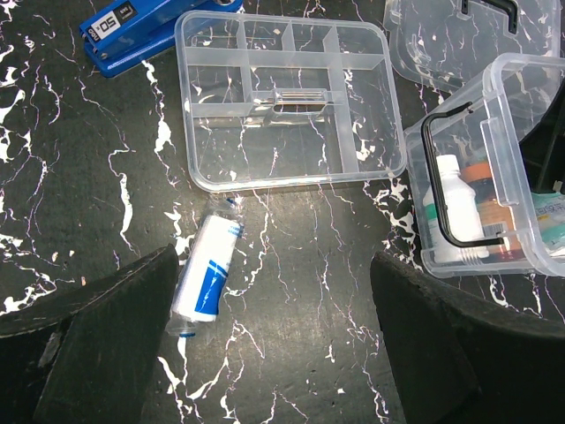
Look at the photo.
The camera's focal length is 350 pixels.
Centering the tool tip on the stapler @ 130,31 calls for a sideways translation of 112 mm left.
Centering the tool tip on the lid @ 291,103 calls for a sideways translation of 14 mm right.
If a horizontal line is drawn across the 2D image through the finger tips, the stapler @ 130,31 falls above it.
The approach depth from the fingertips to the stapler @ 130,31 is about 194 mm.
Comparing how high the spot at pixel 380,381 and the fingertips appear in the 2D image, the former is lower.
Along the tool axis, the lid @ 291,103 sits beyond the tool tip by 189 mm.
